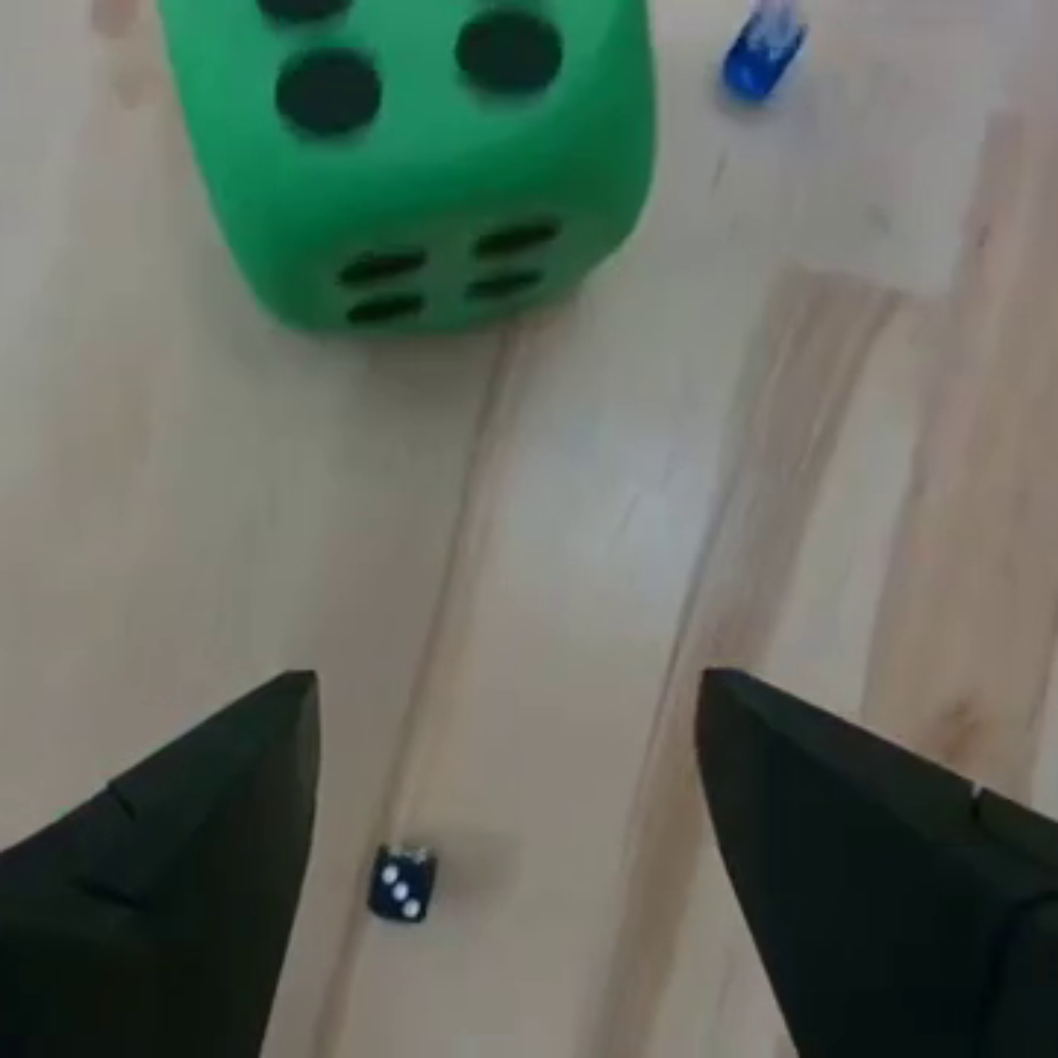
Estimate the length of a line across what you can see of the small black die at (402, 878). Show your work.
Real size ≈ 1.7 cm
Edges: (394, 921), (409, 846)
Size in pixels = √((409 − 394)² + (921 − 846)²) = 76 px
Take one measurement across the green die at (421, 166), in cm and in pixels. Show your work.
Real size ≈ 7.6 cm
Edges: (201, 166), (650, 166)
Size in pixels = 650 − 201 = 449 px
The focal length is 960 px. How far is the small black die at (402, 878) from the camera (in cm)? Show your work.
Distance from the camera = focal length × real size ÷ size in pixels = 960 × 1.7 ÷ 76 = 21.5 cm
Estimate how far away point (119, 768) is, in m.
0.224
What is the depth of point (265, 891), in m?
0.083
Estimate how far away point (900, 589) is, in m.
0.220
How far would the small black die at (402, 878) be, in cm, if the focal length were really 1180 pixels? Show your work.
Distance from the camera = focal length × real size ÷ size in pixels = 1180 × 1.7 ÷ 76 = 26.4 cm
